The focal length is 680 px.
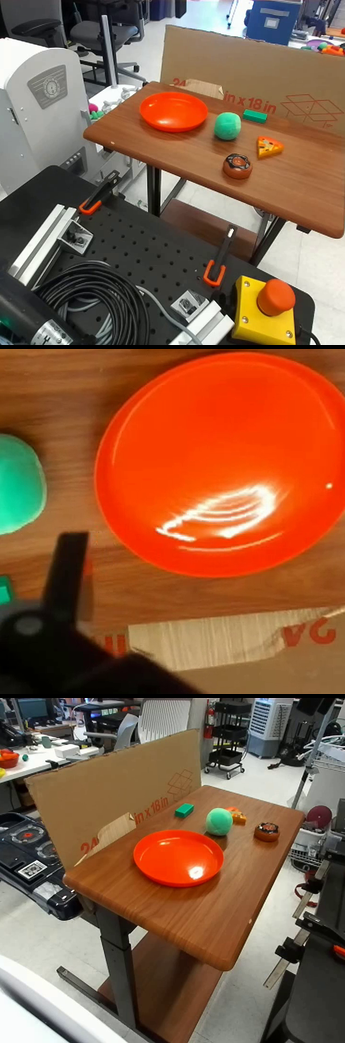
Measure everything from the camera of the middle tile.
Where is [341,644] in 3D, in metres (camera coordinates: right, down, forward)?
(0.142, 0.103, 0.579)

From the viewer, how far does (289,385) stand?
1.448 feet

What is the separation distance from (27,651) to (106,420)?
0.35 metres

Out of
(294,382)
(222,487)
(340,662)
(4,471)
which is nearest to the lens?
(4,471)

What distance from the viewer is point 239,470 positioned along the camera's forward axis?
47.9 cm

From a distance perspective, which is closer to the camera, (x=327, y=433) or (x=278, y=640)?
(x=327, y=433)

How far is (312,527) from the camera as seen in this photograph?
1.669ft

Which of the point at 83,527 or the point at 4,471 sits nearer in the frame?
the point at 4,471

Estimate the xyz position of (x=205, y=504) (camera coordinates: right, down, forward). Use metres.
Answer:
(0.024, -0.012, 0.495)

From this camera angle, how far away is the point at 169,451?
46.4 centimetres

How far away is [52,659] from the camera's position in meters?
0.11

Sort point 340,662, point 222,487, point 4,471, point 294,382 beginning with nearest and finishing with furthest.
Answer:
point 4,471 → point 294,382 → point 222,487 → point 340,662

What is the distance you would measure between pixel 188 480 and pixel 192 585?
10.4 centimetres

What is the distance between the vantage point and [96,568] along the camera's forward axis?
1.734 ft

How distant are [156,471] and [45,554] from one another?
11.2cm

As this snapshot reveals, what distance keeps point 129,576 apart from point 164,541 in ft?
0.15

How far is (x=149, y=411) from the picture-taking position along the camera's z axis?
0.44 meters

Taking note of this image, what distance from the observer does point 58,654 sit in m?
0.11

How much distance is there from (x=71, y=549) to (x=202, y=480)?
0.35 meters

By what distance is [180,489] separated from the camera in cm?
48.5

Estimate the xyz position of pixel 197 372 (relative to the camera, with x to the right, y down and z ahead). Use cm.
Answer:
(1.6, -9.5, 42.9)

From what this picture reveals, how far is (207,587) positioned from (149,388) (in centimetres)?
19.0

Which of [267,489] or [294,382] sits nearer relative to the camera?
[294,382]
